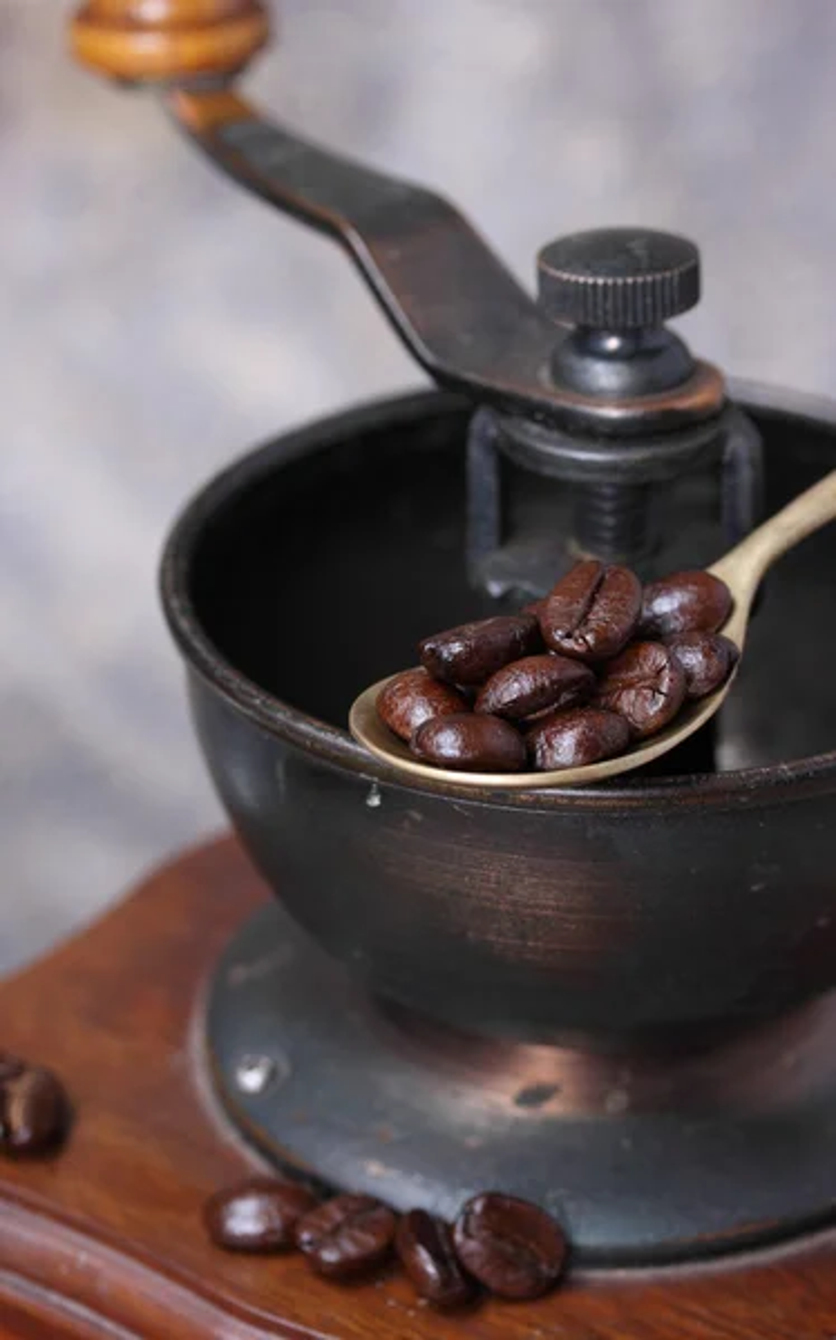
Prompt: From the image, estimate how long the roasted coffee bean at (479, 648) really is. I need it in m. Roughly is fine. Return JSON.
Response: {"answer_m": 0.01}

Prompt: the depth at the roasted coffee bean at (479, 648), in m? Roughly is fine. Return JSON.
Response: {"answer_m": 0.30}

